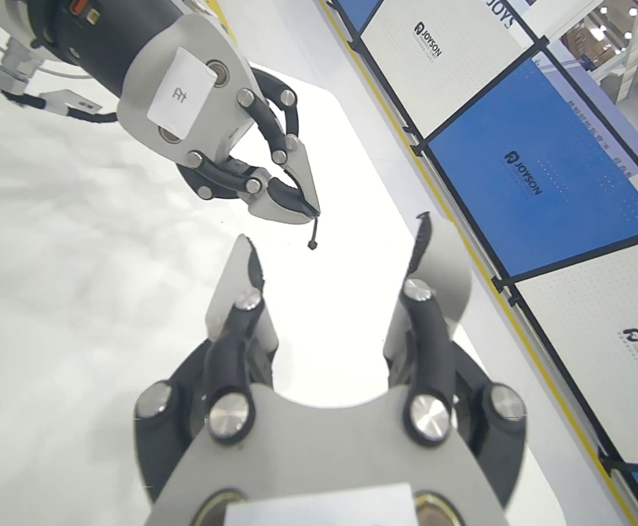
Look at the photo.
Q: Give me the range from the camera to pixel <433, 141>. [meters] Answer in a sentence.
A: The depth is 2.11 meters.
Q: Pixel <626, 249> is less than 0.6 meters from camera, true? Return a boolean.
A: false
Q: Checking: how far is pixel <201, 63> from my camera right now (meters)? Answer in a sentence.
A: Its depth is about 0.14 meters.
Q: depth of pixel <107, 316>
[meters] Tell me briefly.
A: 0.23 meters, roughly.
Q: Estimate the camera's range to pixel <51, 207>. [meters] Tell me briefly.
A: Around 0.24 meters.
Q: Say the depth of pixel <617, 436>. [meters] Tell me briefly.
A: Maybe 1.70 meters.
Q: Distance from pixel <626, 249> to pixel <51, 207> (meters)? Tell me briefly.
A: Estimated: 2.40 meters.
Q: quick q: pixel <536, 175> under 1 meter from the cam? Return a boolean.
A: false
